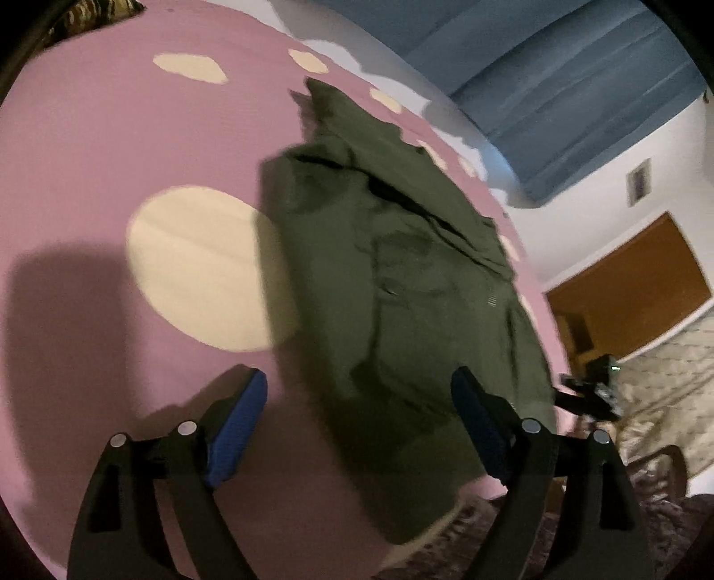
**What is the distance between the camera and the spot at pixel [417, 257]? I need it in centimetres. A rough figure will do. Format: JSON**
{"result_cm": 21}

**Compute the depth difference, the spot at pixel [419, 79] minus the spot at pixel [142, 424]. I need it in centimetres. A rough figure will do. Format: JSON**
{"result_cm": 64}

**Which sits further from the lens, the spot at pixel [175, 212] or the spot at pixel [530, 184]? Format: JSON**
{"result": "spot at pixel [530, 184]"}

